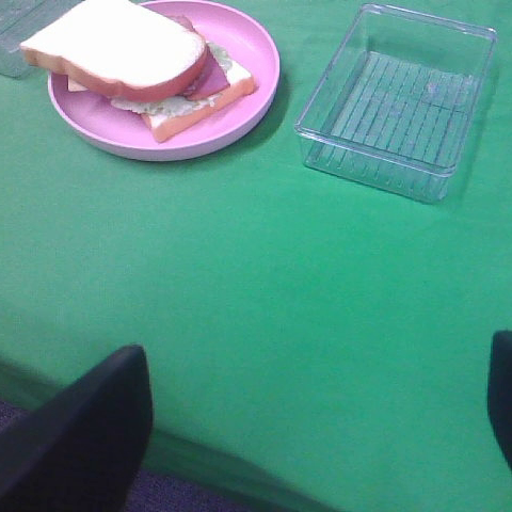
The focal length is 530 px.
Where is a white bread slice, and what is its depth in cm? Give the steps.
Location: (115, 47)
Edge pixels: (55, 21), (191, 80)
Size in the image = √((191 − 55)² + (80 − 21)²) = 148 px
Physical size ≈ 13.2 cm
Distance = focal length × physical size ÷ size in the image = 530 × 13.2 ÷ 148 = 47.3 cm
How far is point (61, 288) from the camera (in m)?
0.395
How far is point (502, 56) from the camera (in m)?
0.555
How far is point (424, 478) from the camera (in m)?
0.328
